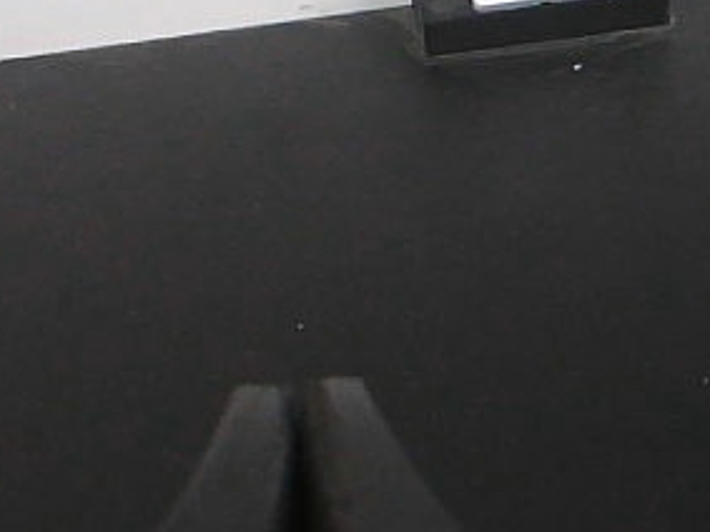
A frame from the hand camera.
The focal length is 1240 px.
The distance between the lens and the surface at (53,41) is 82 centimeters.
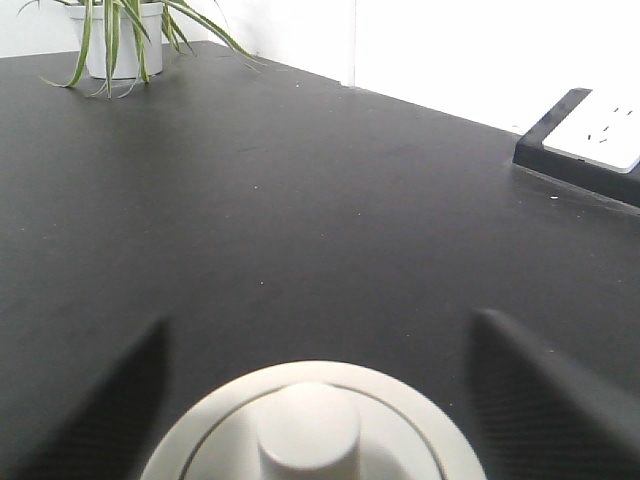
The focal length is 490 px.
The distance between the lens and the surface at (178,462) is 13 centimeters.
